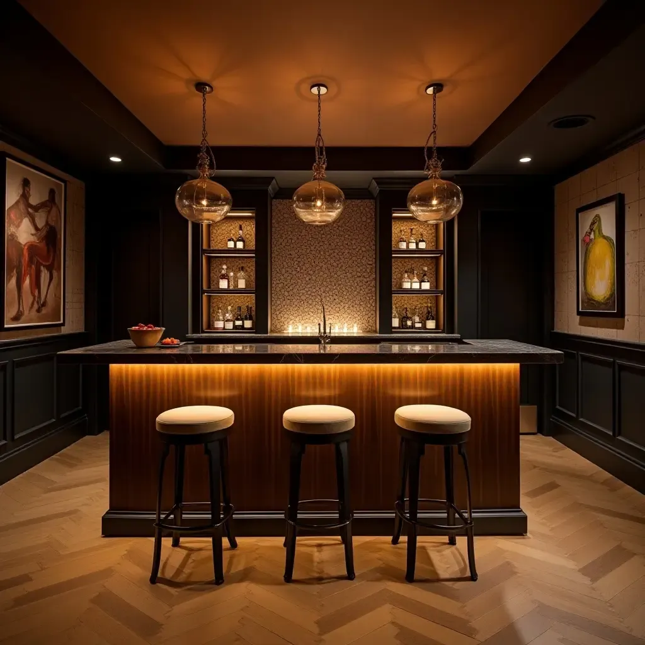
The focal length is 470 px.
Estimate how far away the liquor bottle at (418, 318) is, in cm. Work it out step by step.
Edge pixels: (416, 308), (418, 329)
Real size ~ 26.0 cm
Size in pixels = sqrt((418 - 416)**2 + (329 - 308)**2) = 21 px
Depth = focal length * real size / size in pixels = 470 * 26.0 / 21 = 581.9 cm
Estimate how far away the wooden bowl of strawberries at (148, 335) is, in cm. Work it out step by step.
Edge pixels: (128, 328), (164, 331)
Real size ~ 23.6 cm
Size in pixels = sqrt((164 - 128)**2 + (331 - 328)**2) = 36 px
Depth = focal length * real size / size in pixels = 470 * 23.6 / 36 = 308.1 cm
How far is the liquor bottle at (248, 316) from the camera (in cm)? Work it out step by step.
Edge pixels: (248, 305), (248, 329)
Real size ~ 29.9 cm
Size in pixels = 329 - 305 = 24 px
Depth = focal length * real size / size in pixels = 470 * 29.9 / 24 = 585.5 cm
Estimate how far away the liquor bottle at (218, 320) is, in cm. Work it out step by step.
Edge pixels: (218, 308), (218, 330)
Real size ~ 26.2 cm
Size in pixels = 330 - 308 = 22 px
Depth = focal length * real size / size in pixels = 470 * 26.2 / 22 = 559.7 cm
